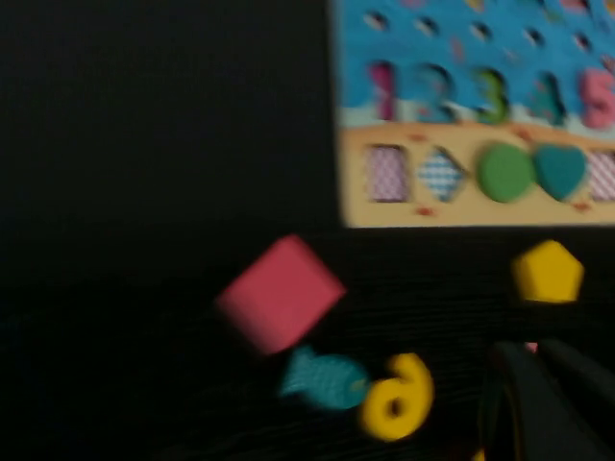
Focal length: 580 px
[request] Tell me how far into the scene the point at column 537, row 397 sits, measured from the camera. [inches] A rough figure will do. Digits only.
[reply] 4
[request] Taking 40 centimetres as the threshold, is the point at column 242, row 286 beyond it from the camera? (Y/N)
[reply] N.
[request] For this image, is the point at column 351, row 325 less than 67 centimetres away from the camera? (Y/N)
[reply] Y.
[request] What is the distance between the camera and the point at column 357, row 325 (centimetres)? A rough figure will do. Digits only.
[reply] 30
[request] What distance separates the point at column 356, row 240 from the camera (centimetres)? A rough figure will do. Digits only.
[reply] 32
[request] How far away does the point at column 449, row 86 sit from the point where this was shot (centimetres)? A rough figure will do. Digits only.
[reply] 37
